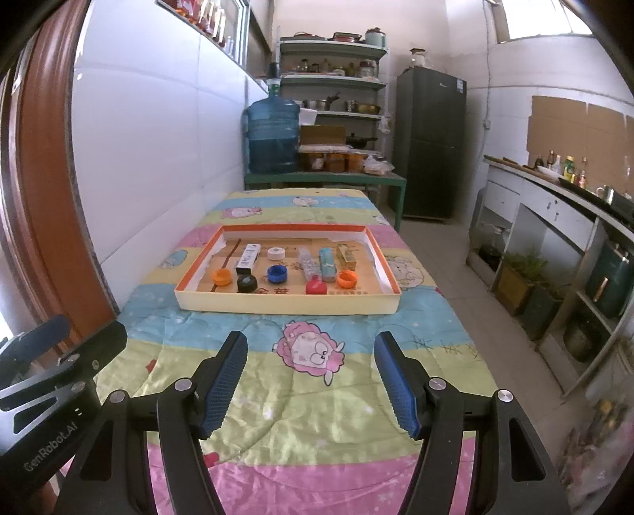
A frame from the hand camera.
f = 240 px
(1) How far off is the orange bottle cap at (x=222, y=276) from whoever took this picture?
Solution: 355 mm
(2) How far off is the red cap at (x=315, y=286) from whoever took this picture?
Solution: 336 mm
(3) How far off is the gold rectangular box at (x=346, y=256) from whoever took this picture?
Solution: 396 mm
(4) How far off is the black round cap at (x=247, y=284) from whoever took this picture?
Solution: 337 mm
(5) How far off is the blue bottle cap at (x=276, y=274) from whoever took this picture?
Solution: 368 mm
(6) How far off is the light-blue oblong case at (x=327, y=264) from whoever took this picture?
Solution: 385 mm
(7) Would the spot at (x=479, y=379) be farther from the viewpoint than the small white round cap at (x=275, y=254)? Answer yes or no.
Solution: no
